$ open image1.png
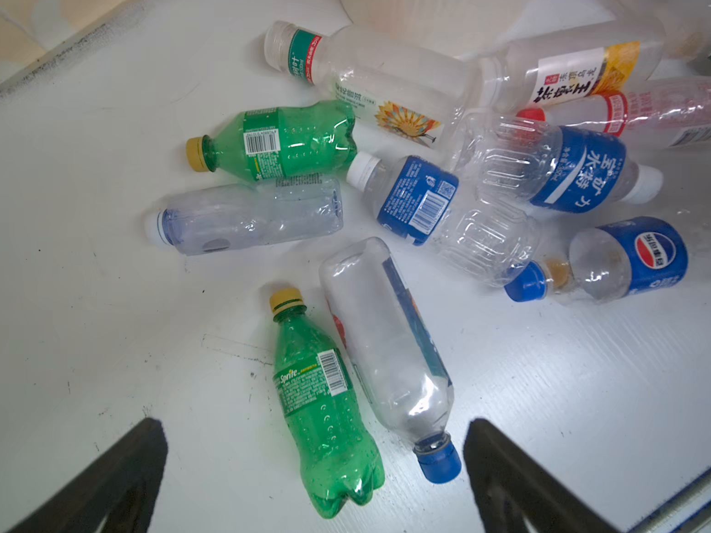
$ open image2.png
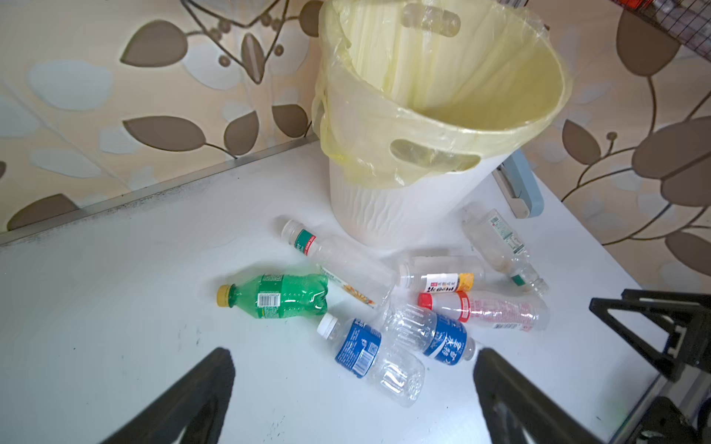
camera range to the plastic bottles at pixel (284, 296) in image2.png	356 mm
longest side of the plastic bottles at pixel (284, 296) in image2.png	161 mm
